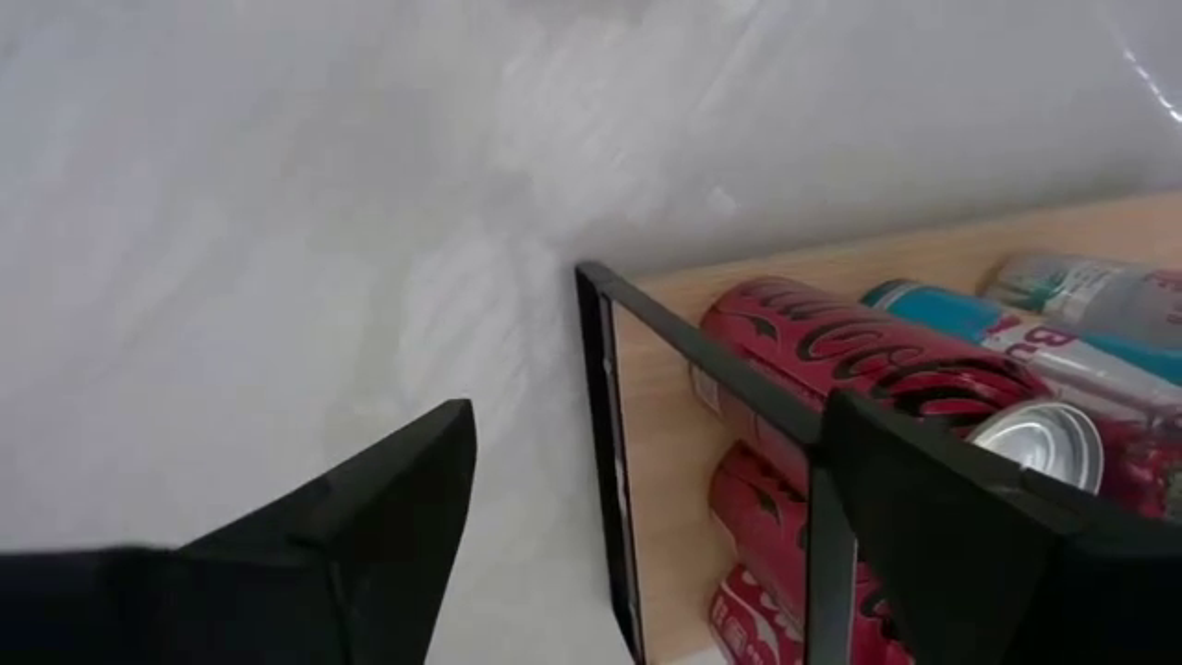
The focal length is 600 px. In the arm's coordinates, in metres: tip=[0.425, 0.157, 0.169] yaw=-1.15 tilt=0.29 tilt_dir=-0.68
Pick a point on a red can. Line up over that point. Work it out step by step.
Red can: pixel (822, 344)
Spot straight below the gripper: (517, 290)
Error right in the picture ≈ 0.073 m
Error up in the picture ≈ -0.001 m
Picture right, in the arm's axes = (cos(yaw), sin(yaw)) = (cos(-1.15), sin(-1.15)) = (0.408, -0.913)
Picture up, in the arm's axes = (-sin(yaw), cos(yaw)) = (0.913, 0.408)
Move = error right × picture right + error up × picture up = 0.073 × (0.408, -0.913) + (-0.001) × (0.913, 0.408) = (0.029, -0.067) m
New position = tip + move = (0.425, 0.157) + (0.029, -0.067) = (0.454, 0.090) m
Distance to move = √(0.029² + (-0.067)²) = 0.073 m
Lined up already (within 0.02 m)? 0.073 ≥ 0.02, so no
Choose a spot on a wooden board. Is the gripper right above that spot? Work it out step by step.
Wooden board: pixel (1121, 229)
Spot straight below the gripper: (517, 290)
Error right in the picture ≈ 0.296 m
Error up in the picture ≈ 0.024 m
Picture right, in the arm's axes = (cos(yaw), sin(yaw)) = (cos(-1.15), sin(-1.15)) = (0.408, -0.913)
Picture up, in the arm's axes = (-sin(yaw), cos(yaw)) = (0.913, 0.408)
Move = error right × picture right + error up × picture up = 0.296 × (0.408, -0.913) + 0.024 × (0.913, 0.408) = (0.143, -0.260) m
New position = tip + move = (0.425, 0.157) + (0.143, -0.260) = (0.568, -0.103) m
Distance to move = √(0.143² + (-0.260)²) = 0.297 m
Lined up (within 0.02 m)? 0.297 ≥ 0.02, so no
